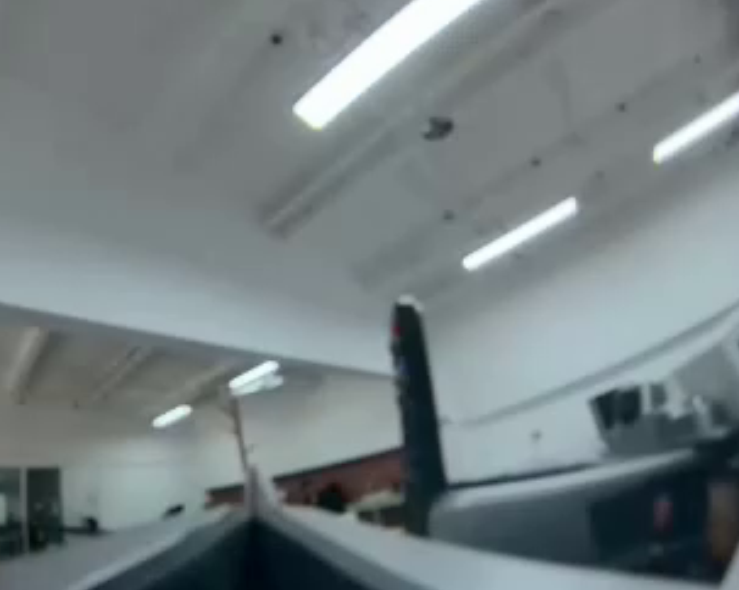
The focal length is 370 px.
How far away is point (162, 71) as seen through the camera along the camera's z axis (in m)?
2.074

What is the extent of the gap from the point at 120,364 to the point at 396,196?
177.07 inches

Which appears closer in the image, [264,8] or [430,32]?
[430,32]

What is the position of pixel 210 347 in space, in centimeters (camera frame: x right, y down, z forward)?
(-101.8, 34.1, 221.9)

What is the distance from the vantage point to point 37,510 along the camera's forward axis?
402.1cm

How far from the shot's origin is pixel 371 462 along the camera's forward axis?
5.532 metres

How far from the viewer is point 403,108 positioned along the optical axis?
295.2 cm

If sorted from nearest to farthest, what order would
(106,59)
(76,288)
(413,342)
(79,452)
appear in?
(413,342), (76,288), (106,59), (79,452)

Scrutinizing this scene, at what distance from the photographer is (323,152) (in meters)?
3.220

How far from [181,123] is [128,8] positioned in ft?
3.051

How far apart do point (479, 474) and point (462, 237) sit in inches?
121.65

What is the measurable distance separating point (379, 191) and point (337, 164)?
673mm

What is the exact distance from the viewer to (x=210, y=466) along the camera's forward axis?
20.279ft

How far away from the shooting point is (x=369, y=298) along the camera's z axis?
476.4 cm

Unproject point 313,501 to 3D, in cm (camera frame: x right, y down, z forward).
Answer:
(-77.3, 342.4, 556.3)

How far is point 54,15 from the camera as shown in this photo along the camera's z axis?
4.655ft

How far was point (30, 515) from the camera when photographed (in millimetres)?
3916

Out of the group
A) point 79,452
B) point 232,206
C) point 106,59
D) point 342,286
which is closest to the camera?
point 106,59

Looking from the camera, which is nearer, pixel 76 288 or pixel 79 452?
pixel 76 288

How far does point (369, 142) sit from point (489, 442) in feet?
13.279

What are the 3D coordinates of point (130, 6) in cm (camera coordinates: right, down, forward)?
(-129.8, -185.6, 163.6)

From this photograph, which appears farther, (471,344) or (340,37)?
(471,344)

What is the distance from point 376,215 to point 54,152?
10.165ft
